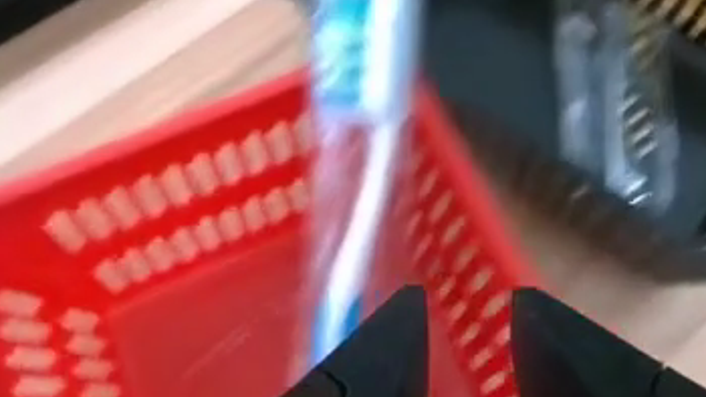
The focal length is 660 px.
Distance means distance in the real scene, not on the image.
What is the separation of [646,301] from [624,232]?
34 millimetres

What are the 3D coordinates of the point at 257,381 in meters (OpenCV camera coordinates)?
(-0.026, 0.051, 0.183)

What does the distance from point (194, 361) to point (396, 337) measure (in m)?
0.118

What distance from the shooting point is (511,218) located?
0.199 metres

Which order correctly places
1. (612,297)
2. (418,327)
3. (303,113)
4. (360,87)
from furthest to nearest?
1. (612,297)
2. (303,113)
3. (360,87)
4. (418,327)

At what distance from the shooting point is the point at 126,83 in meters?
0.227

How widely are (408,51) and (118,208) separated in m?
0.081

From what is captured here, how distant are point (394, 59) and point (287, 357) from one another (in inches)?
3.55

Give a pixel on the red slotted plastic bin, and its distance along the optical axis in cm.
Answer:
[107,271], 18.2 cm

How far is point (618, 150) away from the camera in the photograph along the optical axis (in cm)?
19.3

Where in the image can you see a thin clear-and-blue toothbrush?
[351,142]

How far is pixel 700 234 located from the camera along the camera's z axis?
0.188m

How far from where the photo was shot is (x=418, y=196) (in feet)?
0.510

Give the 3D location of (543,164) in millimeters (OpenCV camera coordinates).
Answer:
(47, -8, 156)

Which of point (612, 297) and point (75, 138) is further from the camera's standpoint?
point (75, 138)

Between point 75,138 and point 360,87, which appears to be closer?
point 360,87

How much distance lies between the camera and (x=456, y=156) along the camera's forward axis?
0.146m

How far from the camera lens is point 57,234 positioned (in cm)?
16.3

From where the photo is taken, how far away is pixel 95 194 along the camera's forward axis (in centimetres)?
16.0
